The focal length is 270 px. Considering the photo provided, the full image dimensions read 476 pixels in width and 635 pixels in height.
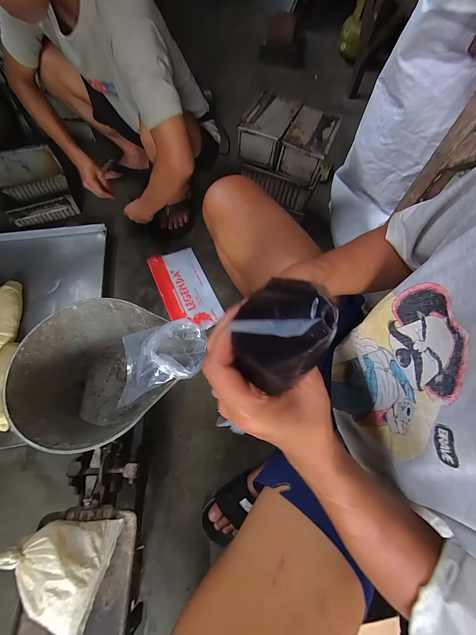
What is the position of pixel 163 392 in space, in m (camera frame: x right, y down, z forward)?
(-0.116, 0.116, 0.414)

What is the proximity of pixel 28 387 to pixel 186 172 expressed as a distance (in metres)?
0.546

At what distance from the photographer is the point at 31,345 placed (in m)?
0.458

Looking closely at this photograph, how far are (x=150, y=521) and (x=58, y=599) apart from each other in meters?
0.226

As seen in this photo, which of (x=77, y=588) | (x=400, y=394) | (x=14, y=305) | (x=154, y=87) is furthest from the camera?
(x=14, y=305)

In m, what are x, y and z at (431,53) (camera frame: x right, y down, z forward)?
(0.391, -0.534, 0.538)

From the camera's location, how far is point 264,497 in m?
0.361

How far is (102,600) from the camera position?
401 millimetres

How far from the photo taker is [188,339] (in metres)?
0.454

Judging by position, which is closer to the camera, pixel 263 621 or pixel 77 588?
pixel 263 621

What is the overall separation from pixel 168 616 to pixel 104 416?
404 mm

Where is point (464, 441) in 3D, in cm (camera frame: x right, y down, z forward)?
(17.8, 9.8, 20.9)

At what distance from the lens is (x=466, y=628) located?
0.203 metres

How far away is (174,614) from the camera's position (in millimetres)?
508

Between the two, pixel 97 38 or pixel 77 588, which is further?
pixel 97 38

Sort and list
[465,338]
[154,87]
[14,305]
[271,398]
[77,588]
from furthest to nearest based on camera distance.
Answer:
1. [14,305]
2. [154,87]
3. [77,588]
4. [465,338]
5. [271,398]

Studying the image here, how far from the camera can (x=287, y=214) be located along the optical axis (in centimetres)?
44.8

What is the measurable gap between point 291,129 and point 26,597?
39.86 inches

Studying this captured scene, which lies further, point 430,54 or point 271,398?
point 430,54

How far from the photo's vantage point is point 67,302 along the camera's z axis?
0.815 meters

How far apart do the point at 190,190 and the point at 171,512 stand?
97.9 cm

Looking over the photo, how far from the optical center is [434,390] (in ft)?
0.844

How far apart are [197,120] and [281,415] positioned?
90.3cm
